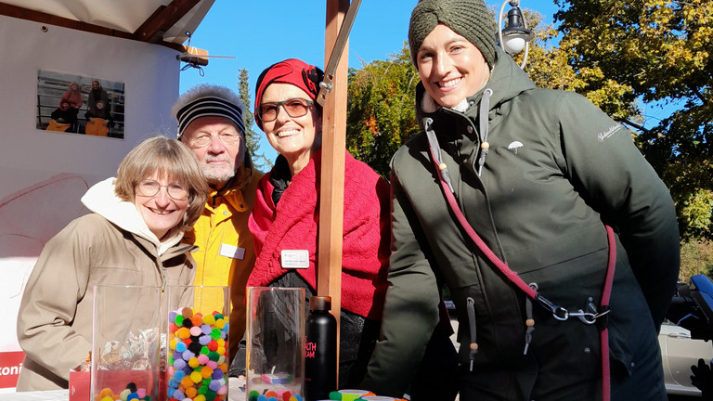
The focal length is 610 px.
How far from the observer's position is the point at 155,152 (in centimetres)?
245

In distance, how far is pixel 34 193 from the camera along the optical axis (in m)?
3.45

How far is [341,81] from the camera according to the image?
2.06m

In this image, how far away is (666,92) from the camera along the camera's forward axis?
13375 millimetres

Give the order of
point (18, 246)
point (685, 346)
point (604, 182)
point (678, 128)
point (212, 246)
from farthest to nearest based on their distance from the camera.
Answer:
point (678, 128)
point (685, 346)
point (18, 246)
point (212, 246)
point (604, 182)

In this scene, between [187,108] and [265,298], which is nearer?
[265,298]

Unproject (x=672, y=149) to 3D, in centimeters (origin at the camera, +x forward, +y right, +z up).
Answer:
(1405, 731, 117)

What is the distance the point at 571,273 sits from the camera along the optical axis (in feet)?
5.50

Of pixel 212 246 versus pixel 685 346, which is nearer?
pixel 212 246

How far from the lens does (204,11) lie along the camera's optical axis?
356cm

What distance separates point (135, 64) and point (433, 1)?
2.52 m

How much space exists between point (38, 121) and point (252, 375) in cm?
277

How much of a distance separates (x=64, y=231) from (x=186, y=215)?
49 centimetres

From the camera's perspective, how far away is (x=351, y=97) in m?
15.8

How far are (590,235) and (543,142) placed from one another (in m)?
0.29

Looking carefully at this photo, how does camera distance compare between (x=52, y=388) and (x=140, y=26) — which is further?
(x=140, y=26)

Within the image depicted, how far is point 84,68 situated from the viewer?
3609 millimetres

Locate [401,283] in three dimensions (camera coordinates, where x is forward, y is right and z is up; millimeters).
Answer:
(1927, 143, -263)

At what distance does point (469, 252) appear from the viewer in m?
1.81

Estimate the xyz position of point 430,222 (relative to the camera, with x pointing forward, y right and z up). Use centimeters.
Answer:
(187, 23, -7)

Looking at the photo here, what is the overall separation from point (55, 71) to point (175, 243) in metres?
1.74

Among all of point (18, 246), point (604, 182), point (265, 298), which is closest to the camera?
point (265, 298)

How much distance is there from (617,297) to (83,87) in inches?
126
